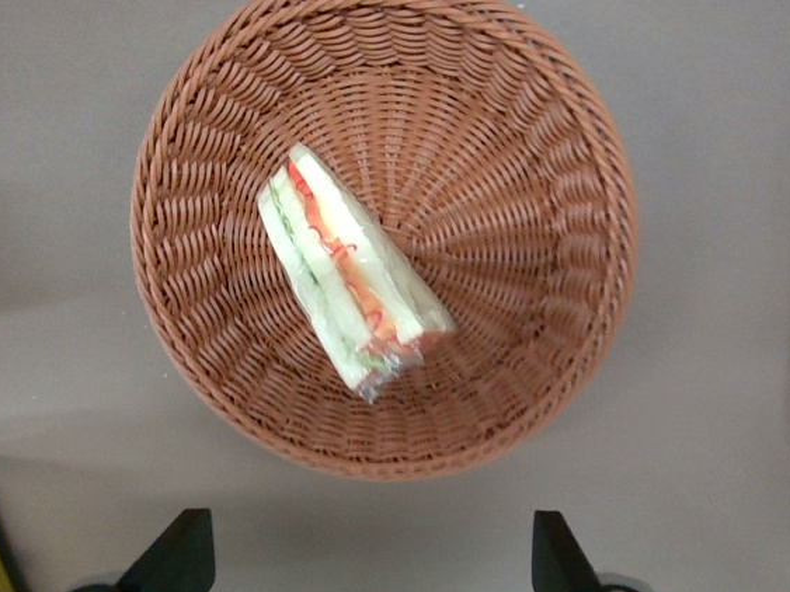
> Is the gripper pointing at the sandwich tightly enough, meaning within 0.03 m? (yes/no)
No
> How much approach distance remains between the fingertips and the sandwich? Answer in m. Roughly is fine. Leave out the unit.
0.12
